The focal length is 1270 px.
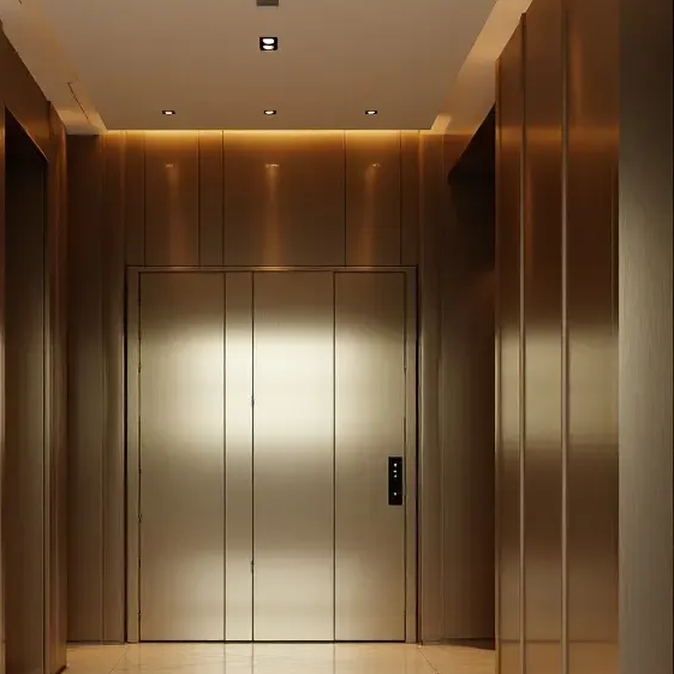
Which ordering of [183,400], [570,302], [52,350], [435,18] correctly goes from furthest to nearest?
[183,400]
[52,350]
[435,18]
[570,302]

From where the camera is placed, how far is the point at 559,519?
204 inches

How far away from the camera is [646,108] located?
4.43 meters

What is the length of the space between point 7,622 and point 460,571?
316 centimetres

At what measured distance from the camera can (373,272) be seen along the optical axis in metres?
8.73

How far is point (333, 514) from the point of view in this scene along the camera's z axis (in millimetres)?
8545

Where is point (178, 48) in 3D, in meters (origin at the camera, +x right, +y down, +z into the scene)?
(-0.79, -1.42, 6.40)

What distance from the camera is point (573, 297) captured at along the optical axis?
16.4 ft

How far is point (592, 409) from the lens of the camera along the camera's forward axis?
468cm

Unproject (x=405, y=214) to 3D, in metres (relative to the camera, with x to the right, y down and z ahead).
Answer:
(0.46, -0.83, 8.77)

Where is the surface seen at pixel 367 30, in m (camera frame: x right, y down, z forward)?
(0.14, -1.44, 6.15)

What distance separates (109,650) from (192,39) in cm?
404

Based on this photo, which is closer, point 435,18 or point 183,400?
point 435,18

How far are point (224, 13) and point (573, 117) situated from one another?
174cm

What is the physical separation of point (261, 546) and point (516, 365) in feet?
9.93

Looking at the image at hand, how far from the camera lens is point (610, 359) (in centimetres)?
445

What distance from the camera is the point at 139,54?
6521mm

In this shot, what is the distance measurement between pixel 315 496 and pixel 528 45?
3.67 m

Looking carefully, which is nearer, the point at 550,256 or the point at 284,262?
the point at 550,256

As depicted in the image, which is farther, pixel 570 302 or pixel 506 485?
pixel 506 485

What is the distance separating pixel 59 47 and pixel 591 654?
3.97 metres

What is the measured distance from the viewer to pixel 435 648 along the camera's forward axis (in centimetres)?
833

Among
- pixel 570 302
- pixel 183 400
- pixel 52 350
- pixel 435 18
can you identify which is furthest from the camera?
pixel 183 400
